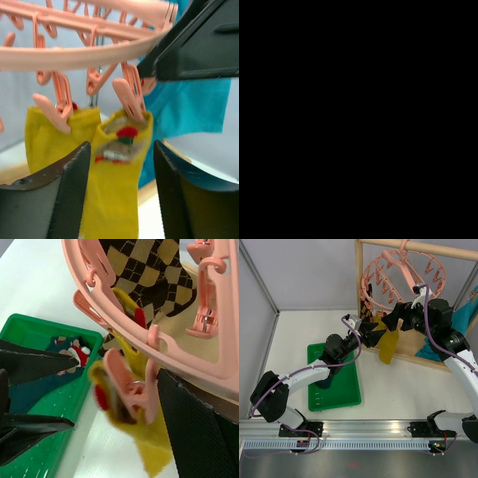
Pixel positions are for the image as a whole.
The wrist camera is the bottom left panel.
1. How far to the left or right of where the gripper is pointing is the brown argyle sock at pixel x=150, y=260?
Right 8.8 cm
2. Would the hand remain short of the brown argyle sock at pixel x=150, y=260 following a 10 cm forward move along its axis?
Yes
